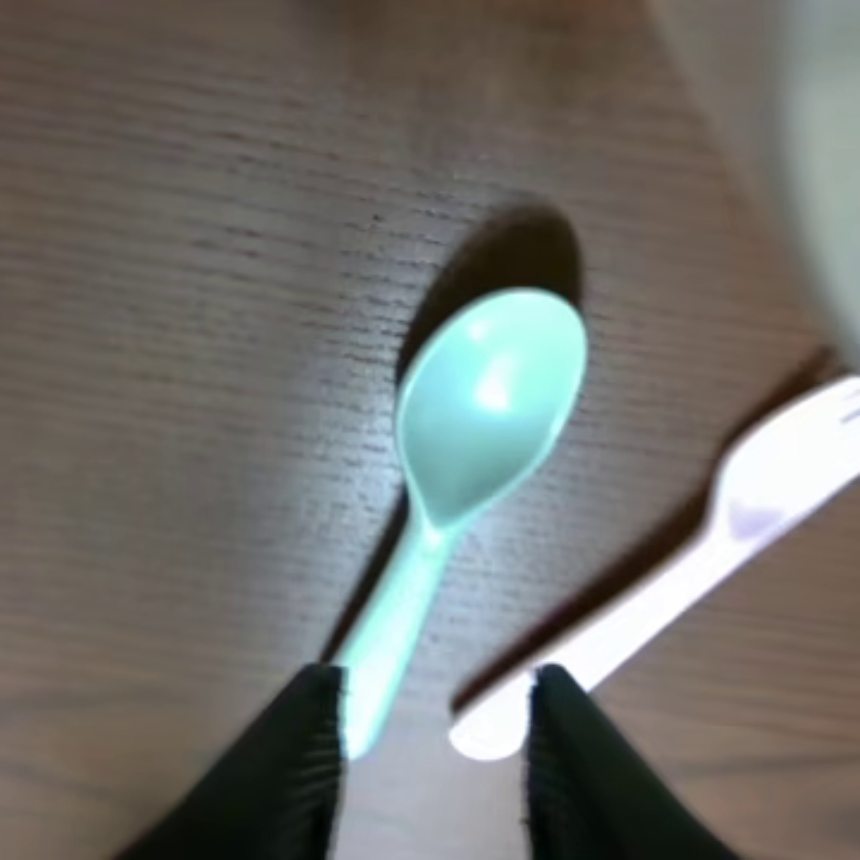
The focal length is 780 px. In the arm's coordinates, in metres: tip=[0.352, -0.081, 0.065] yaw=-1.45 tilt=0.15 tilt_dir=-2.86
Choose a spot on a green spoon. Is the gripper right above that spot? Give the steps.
Green spoon: at (498, 369)
Going straight down, the gripper lands at: (409, 408)
Offset right in the image ≈ 0.016 m
Offset up in the image ≈ 0.010 m
Image right, in the arm's axes = (cos(yaw), sin(yaw)) = (cos(-1.45), sin(-1.45)) = (0.121, -0.993)
Image up, in the arm's axes = (-sin(yaw), cos(yaw)) = (0.993, 0.121)
Move = offset right · image right + offset up · image up = 0.016 · (0.121, -0.993) + 0.010 · (0.993, 0.121) = (0.012, -0.015) m
New position = tip + move = (0.352, -0.081) + (0.012, -0.015) = (0.364, -0.096) m
Length of the move = √(0.012² + (-0.015)²) = 0.019 m
Lined up (within 0.02 m)? 0.019 < 0.02, so yes
